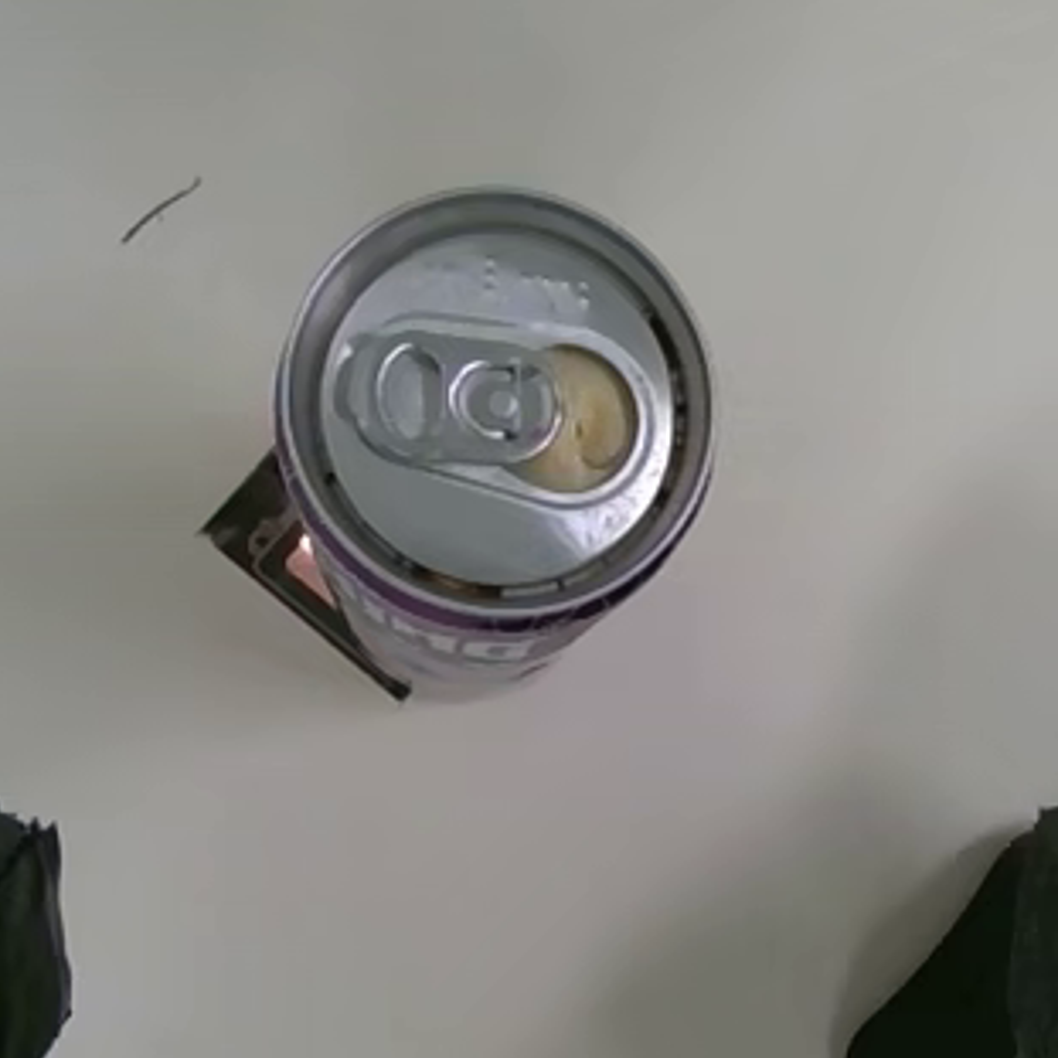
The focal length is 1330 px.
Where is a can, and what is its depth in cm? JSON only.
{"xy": [498, 379], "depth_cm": 16.6}
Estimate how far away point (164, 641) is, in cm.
30.3
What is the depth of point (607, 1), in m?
0.327
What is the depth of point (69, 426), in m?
0.302
